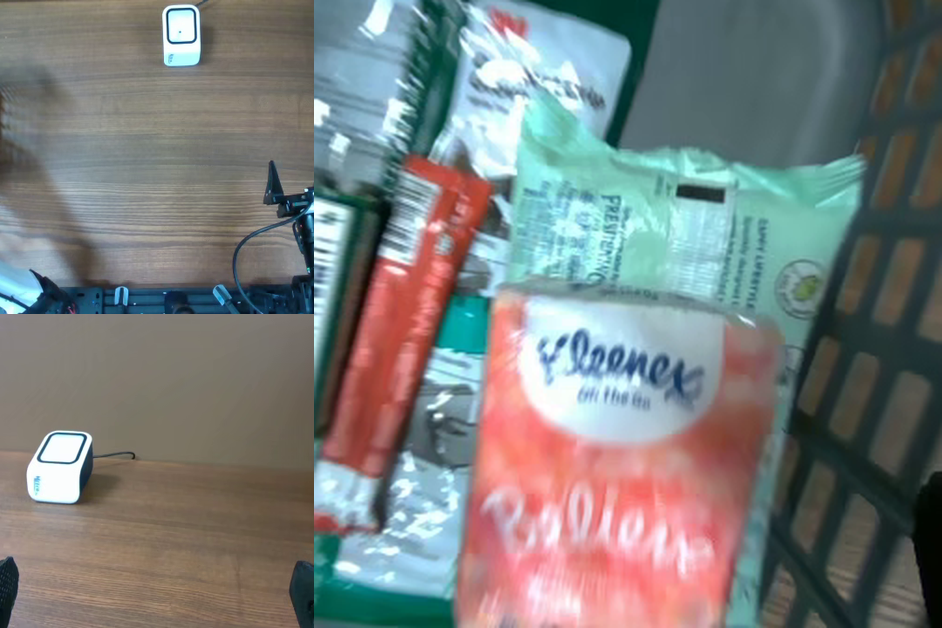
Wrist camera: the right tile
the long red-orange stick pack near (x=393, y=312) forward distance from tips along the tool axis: 5 inches.
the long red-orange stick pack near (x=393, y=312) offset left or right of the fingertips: 3 inches left.
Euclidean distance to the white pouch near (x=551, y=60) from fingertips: 7 inches.
